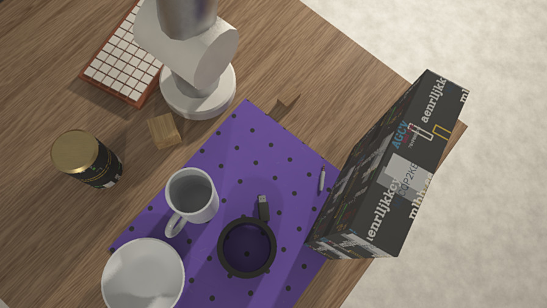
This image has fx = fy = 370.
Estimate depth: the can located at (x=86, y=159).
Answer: 52.3 cm.
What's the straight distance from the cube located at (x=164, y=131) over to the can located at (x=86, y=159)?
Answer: 13.9 cm.
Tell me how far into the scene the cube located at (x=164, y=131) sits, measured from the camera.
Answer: 62.7 cm.
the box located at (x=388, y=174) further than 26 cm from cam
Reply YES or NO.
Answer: YES.
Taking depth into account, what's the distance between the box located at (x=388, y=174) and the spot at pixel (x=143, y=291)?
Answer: 43.5 cm.
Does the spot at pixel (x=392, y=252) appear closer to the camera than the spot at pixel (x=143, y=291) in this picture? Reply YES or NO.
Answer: YES.
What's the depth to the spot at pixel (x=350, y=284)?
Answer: 62.0 cm.
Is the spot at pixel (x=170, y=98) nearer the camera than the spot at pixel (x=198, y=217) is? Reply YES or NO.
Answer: NO.
